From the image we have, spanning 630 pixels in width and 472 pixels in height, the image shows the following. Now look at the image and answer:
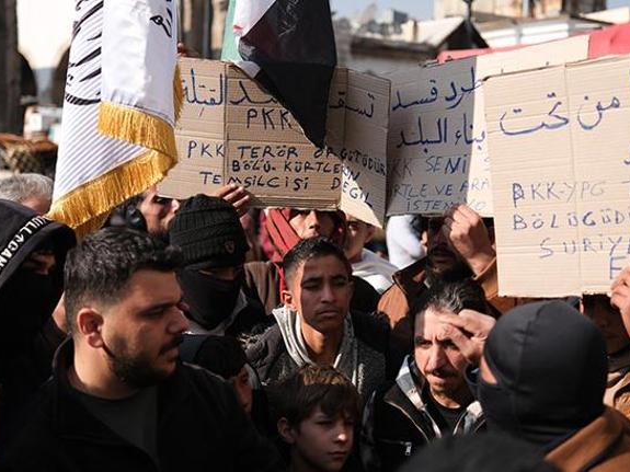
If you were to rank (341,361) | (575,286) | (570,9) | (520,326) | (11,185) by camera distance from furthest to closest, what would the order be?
(570,9), (11,185), (341,361), (575,286), (520,326)

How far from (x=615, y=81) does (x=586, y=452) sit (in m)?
1.55

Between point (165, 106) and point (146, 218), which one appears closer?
point (165, 106)

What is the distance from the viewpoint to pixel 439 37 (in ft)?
126

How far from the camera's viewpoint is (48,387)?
10.3ft

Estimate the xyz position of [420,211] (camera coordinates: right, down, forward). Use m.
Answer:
(0.43, -0.10, 4.87)

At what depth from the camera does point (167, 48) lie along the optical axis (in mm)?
4649

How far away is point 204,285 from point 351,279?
67 cm

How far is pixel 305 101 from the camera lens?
16.1 feet

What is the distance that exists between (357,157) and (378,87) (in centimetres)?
31

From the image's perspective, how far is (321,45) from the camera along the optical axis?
5069 millimetres

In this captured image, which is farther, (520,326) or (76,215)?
(76,215)

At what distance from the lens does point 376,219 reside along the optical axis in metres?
4.96

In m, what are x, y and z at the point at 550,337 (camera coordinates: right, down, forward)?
(0.57, 0.25, 2.83)

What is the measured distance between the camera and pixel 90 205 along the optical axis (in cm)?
439

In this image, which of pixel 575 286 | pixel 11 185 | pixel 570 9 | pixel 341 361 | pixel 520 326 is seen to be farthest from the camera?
pixel 570 9

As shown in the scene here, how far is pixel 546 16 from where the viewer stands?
31.6m

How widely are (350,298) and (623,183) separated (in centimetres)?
141

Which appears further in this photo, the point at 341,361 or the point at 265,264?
the point at 265,264

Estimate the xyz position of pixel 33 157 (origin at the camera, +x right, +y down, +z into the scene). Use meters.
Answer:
(-3.32, -0.93, 14.06)

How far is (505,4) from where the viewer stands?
3964 centimetres

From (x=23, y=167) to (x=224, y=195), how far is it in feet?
30.5

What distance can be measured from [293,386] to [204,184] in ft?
3.84
